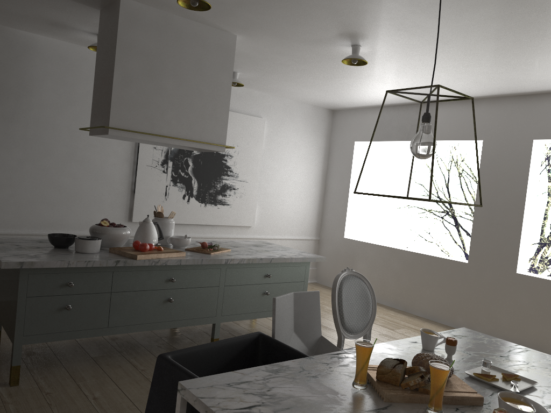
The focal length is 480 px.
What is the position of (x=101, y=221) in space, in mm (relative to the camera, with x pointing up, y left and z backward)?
(-98, 1154, -3174)

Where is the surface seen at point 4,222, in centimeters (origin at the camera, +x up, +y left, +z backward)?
(-14, 238, -420)

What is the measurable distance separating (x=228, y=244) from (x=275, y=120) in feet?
7.65

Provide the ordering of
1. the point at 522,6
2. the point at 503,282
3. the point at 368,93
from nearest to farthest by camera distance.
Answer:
the point at 522,6 < the point at 503,282 < the point at 368,93

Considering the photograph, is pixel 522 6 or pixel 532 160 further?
pixel 532 160

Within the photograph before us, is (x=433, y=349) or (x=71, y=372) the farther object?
(x=71, y=372)

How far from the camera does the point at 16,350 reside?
8.69 feet

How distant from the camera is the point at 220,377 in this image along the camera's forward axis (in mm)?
1657

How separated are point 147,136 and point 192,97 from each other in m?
0.46

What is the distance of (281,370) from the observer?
5.83ft

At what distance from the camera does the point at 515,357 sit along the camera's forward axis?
7.33 feet

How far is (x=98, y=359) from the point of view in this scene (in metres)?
3.16

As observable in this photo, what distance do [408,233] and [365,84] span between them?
2.08 metres

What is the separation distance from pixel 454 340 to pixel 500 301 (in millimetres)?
2916

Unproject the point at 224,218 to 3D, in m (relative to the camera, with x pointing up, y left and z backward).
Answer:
(-0.14, 0.60, -5.56)

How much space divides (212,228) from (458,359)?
3758 mm

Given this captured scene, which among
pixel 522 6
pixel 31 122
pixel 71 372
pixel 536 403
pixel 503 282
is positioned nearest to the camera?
pixel 536 403

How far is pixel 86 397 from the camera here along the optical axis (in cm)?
262

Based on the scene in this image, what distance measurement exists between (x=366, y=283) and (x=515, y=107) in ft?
9.36

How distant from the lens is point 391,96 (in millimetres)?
1612

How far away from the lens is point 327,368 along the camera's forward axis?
1.85 meters

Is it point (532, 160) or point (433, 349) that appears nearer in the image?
point (433, 349)

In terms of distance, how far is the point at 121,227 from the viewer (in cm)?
320
